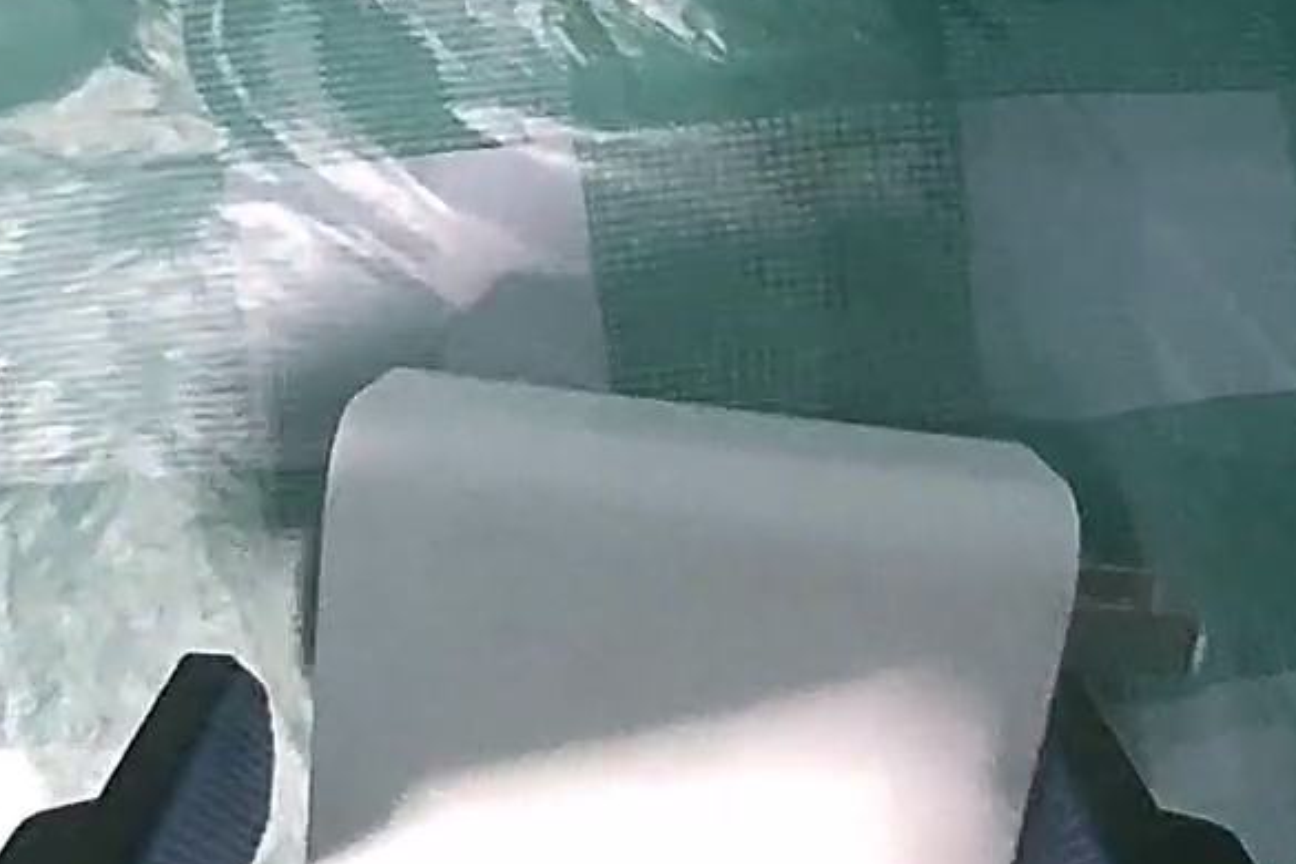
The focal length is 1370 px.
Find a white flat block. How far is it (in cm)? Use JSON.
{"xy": [674, 707], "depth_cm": 10.2}
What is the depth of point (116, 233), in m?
0.128
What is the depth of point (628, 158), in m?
0.123
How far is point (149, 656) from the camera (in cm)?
13.4
